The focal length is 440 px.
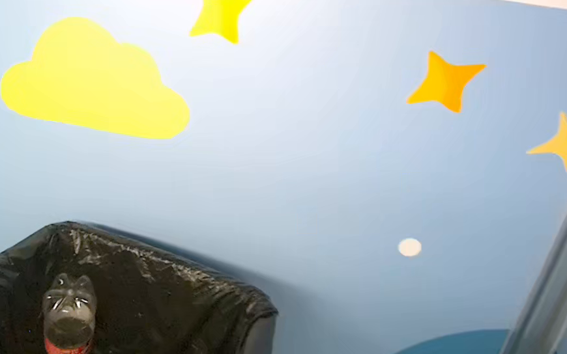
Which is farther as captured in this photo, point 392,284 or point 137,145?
point 392,284

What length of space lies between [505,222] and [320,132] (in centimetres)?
22.6

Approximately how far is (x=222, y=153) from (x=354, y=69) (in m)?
0.173

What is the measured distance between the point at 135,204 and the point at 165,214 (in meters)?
0.043

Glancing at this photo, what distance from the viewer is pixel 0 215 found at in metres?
0.575

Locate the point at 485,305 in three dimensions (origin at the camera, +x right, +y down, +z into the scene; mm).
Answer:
(231, 147, 614)

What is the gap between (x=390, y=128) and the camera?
535 mm

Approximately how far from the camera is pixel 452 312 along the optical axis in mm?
619

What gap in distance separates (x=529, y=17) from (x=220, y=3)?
0.989 ft

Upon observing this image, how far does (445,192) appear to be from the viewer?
22.08 inches

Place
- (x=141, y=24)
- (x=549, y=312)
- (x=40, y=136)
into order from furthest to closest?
1. (x=549, y=312)
2. (x=40, y=136)
3. (x=141, y=24)

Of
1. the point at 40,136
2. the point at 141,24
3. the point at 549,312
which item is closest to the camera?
the point at 141,24

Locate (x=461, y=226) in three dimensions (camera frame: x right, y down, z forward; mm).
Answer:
(193, 53, 575)

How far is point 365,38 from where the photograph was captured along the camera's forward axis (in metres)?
0.500

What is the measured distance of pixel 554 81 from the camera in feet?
1.706

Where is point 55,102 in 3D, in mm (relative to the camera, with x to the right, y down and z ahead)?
(-296, -93, 516)

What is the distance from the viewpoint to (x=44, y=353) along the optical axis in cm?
47.4

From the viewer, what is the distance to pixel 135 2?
0.480m

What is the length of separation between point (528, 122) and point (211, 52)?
1.113ft

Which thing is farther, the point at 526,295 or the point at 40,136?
the point at 526,295

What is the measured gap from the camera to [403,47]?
50.5 centimetres

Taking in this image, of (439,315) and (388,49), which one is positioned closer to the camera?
(388,49)

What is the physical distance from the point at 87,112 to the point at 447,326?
527mm
